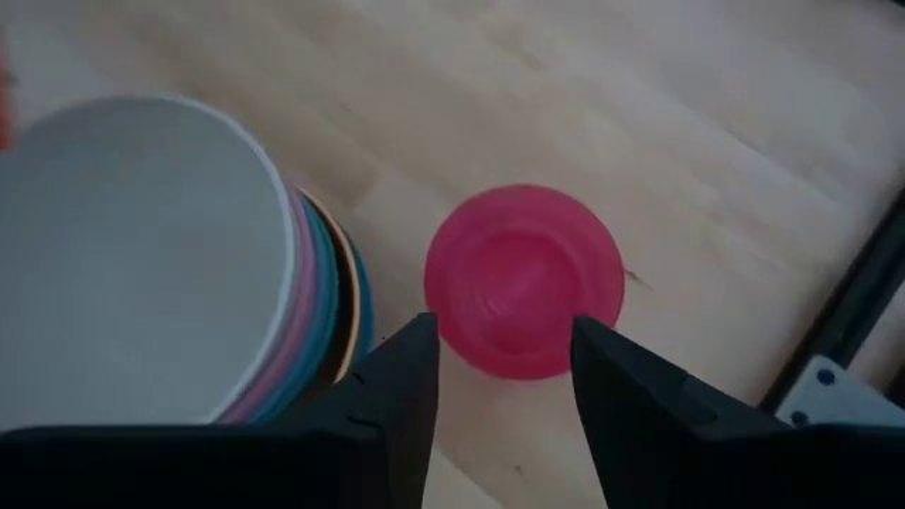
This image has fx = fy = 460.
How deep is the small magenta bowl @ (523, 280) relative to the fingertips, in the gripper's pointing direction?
approx. 19.1cm
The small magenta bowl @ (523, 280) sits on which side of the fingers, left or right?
right
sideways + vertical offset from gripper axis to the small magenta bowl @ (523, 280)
3.4cm to the right; 7.0cm down
